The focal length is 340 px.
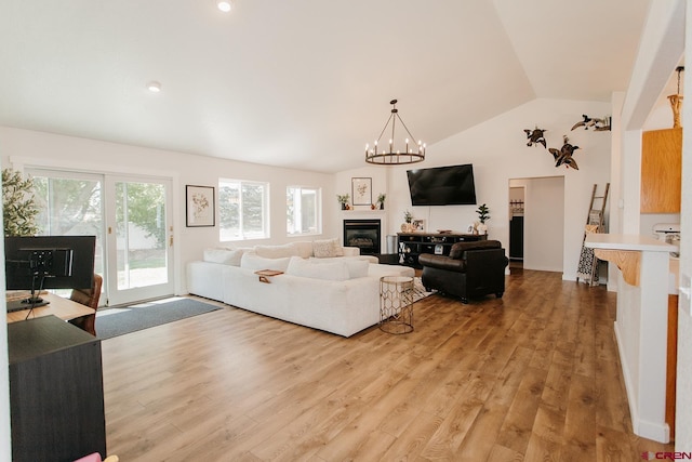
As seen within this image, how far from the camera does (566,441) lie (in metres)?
1.98

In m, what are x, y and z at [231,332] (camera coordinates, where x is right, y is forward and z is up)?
(-1.29, 3.85, -1.15)

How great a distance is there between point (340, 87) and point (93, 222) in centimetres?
386

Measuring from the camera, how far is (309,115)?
5.15 m

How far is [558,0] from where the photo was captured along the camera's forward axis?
10.6 feet

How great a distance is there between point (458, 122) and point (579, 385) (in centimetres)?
558

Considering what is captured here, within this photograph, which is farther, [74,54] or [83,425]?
[74,54]

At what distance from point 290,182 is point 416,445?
20.9 ft

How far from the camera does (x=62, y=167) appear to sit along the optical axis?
4.38 metres

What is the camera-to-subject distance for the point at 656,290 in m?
2.02

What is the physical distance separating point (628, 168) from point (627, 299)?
50.0 inches

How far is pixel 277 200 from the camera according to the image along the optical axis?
734cm

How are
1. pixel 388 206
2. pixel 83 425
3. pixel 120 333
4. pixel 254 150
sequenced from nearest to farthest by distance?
pixel 83 425
pixel 120 333
pixel 254 150
pixel 388 206

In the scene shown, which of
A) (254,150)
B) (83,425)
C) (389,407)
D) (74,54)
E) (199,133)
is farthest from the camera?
(254,150)

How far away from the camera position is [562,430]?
2.09 metres

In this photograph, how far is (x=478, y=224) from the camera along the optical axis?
7.20m

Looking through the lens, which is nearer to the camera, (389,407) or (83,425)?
(83,425)

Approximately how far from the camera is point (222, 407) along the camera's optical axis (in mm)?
2365

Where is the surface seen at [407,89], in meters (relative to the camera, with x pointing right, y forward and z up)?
(0.89, 4.93, 2.05)

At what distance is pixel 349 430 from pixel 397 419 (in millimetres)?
329

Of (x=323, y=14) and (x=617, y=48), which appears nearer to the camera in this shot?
(x=323, y=14)

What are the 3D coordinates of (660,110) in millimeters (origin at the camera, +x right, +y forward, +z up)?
(4252, 4605, 1625)

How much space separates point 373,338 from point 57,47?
13.0 feet
